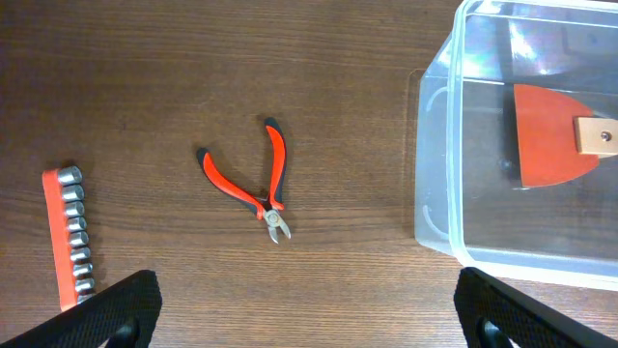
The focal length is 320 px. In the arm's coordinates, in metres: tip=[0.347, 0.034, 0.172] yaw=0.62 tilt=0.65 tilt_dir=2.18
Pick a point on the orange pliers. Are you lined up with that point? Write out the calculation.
Orange pliers: pixel (265, 208)
Going straight down, the gripper lands at: (306, 253)
Offset right in the picture ≈ -0.037 m
Offset up in the picture ≈ 0.038 m
Picture right, in the arm's axes = (cos(yaw), sin(yaw)) = (cos(0.62), sin(0.62)) = (0.814, 0.581)
Picture up, in the arm's axes = (-sin(yaw), cos(yaw)) = (-0.581, 0.814)
Move = offset right · picture right + offset up · picture up = -0.037 · (0.814, 0.581) + 0.038 · (-0.581, 0.814) = (-0.052, 0.009) m
Target = tip + move = (0.347, 0.034) + (-0.052, 0.009) = (0.295, 0.043) m
Length of the move = √((-0.052)² + 0.009²) = 0.053 m
Lined up (within 0.02 m)? 0.053 ≥ 0.02, so no
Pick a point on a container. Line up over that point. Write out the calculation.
Container: pixel (535, 233)
Going straight down, the gripper lands at: (306, 253)
Offset right in the picture ≈ 0.209 m
Offset up in the picture ≈ 0.019 m
Picture right, in the arm's axes = (cos(yaw), sin(yaw)) = (cos(0.62), sin(0.62)) = (0.814, 0.581)
Picture up, in the arm's axes = (-sin(yaw), cos(yaw)) = (-0.581, 0.814)
Move = offset right · picture right + offset up · picture up = 0.209 · (0.814, 0.581) + 0.019 · (-0.581, 0.814) = (0.159, 0.137) m
Target = tip + move = (0.347, 0.034) + (0.159, 0.137) = (0.506, 0.171) m
Length of the move = √(0.159² + 0.137²) = 0.210 m
Lined up before the move (within 0.02 m)? 0.210 ≥ 0.02, so no
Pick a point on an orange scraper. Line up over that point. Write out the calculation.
Orange scraper: pixel (567, 138)
Going straight down, the gripper lands at: (306, 253)
Offset right in the picture ≈ 0.249 m
Offset up in the picture ≈ 0.109 m
Picture right, in the arm's axes = (cos(yaw), sin(yaw)) = (cos(0.62), sin(0.62)) = (0.814, 0.581)
Picture up, in the arm's axes = (-sin(yaw), cos(yaw)) = (-0.581, 0.814)
Move = offset right · picture right + offset up · picture up = 0.249 · (0.814, 0.581) + 0.109 · (-0.581, 0.814) = (0.139, 0.233) m
Target = tip + move = (0.347, 0.034) + (0.139, 0.233) = (0.486, 0.267) m
Length of the move = √(0.139² + 0.233²) = 0.271 m
Lined up before the move (within 0.02 m)? 0.271 ≥ 0.02, so no
